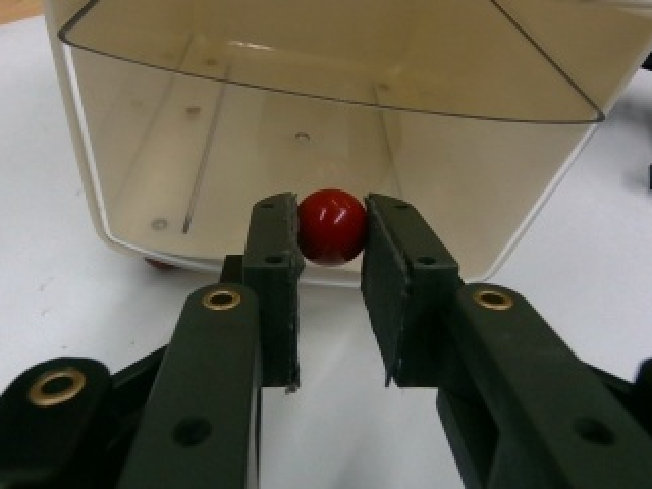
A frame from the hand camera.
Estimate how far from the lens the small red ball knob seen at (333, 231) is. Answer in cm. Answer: Around 10.3 centimetres.
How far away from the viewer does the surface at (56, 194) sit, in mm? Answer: Around 166 millimetres.
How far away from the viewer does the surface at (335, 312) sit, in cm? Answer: Around 15.3 centimetres.
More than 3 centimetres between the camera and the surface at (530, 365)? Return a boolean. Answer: True
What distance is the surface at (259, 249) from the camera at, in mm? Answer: Around 82 millimetres.
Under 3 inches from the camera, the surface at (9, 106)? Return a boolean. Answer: False
